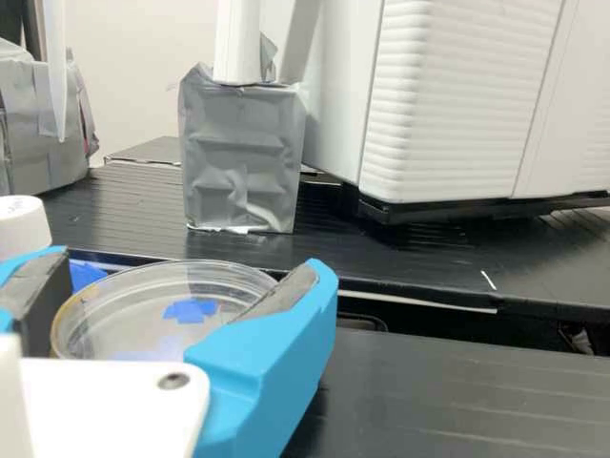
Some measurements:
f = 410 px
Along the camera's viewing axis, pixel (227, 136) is 12 inches out.
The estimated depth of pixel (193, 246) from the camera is 12 inches.
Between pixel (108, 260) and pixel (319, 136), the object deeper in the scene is pixel (319, 136).
